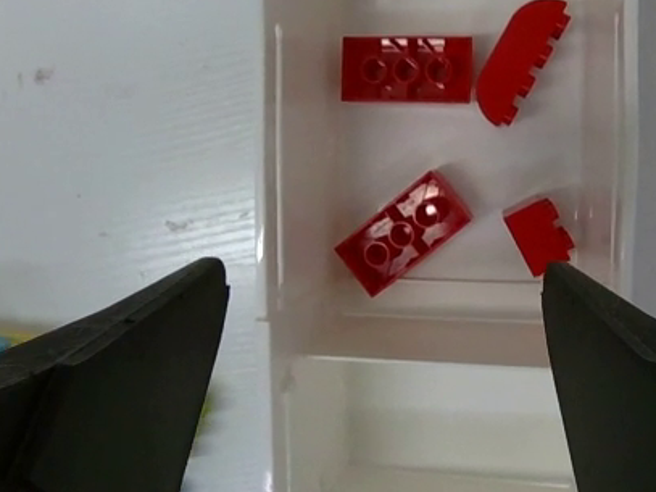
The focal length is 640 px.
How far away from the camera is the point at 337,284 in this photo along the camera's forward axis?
0.34 m

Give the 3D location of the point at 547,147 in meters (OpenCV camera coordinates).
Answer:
(0.109, -0.049, 0.303)

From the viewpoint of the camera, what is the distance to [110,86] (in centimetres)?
37.1

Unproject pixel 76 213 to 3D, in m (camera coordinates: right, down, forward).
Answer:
(-0.147, -0.020, 0.391)

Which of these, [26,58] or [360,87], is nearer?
[360,87]

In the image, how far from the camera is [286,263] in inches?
10.77

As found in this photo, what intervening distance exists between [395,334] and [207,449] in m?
0.15

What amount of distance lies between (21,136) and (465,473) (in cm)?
32.0

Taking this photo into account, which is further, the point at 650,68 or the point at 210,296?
the point at 650,68

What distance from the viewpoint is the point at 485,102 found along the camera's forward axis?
0.28m

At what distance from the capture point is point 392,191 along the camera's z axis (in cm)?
32.9

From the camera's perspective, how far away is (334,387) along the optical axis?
0.34 m

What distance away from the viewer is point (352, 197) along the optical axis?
0.33 meters

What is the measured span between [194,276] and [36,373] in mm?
50

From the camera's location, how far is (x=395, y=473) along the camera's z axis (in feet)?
1.15

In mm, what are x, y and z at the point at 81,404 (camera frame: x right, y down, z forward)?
(-33, 21, 92)

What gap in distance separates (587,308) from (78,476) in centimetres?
8.3

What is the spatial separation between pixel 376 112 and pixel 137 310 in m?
0.23

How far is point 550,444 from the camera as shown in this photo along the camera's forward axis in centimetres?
32.6

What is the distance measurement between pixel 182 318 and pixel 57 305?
307 millimetres

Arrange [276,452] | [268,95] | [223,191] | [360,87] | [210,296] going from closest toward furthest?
[210,296] → [268,95] → [276,452] → [360,87] → [223,191]

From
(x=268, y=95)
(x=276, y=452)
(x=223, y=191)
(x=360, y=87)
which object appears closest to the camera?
(x=268, y=95)
